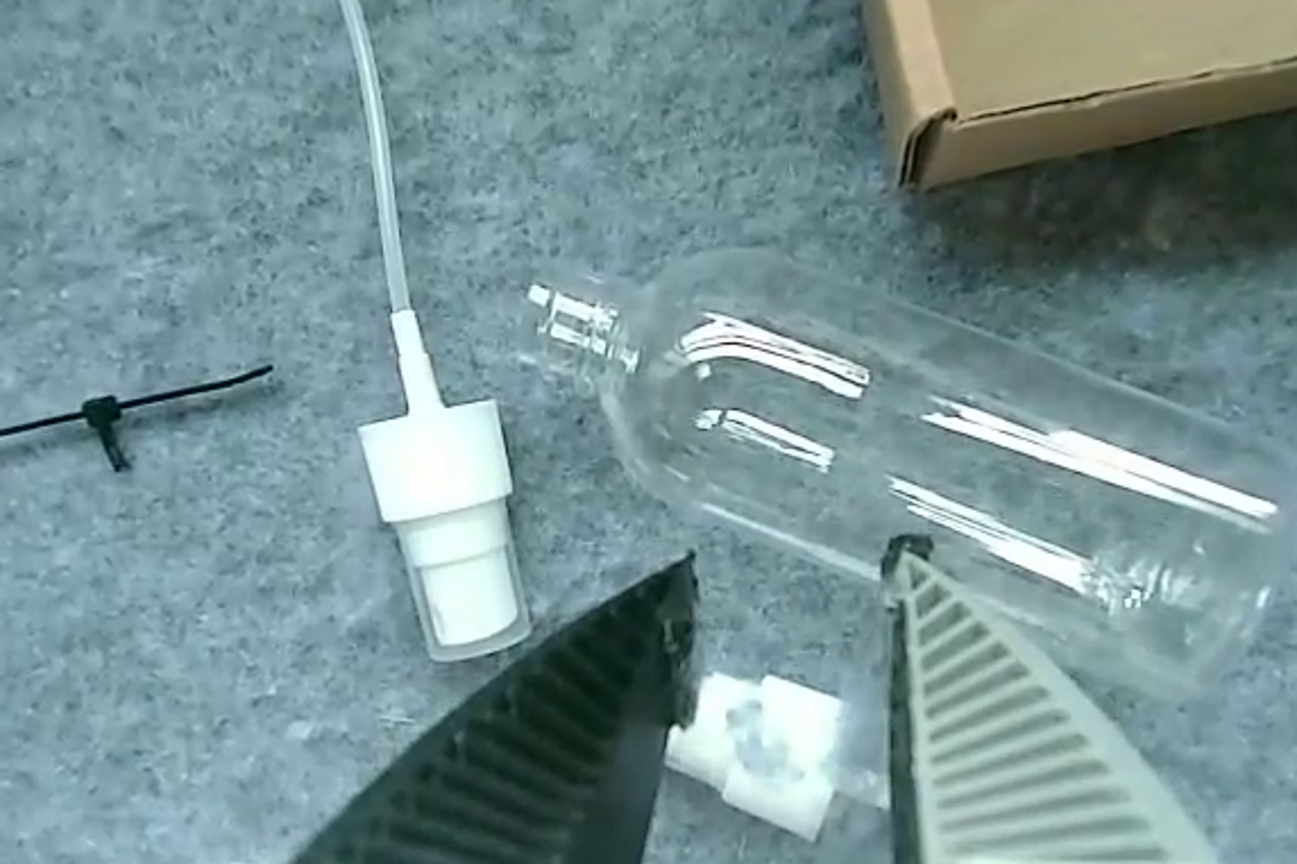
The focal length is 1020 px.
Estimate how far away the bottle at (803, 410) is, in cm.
17.0
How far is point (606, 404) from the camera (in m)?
0.18
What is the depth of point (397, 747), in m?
0.19
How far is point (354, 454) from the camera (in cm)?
18.5
